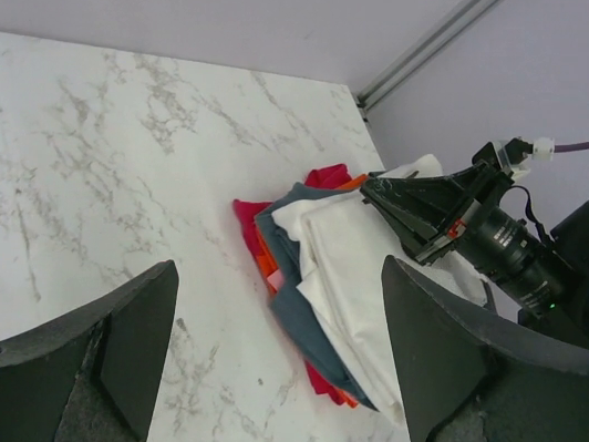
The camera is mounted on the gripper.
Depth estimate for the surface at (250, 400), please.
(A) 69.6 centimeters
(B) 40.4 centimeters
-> B
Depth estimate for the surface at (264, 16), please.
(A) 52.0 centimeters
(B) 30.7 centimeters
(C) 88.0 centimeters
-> A
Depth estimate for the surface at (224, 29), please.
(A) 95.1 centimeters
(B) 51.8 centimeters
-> B
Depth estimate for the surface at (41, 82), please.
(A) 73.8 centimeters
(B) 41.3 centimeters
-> B
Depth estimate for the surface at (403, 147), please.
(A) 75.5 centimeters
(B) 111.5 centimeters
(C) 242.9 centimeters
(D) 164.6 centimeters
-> A
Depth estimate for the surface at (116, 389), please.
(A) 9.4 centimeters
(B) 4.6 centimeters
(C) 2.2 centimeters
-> A
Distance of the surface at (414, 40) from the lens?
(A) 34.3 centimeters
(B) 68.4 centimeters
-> B
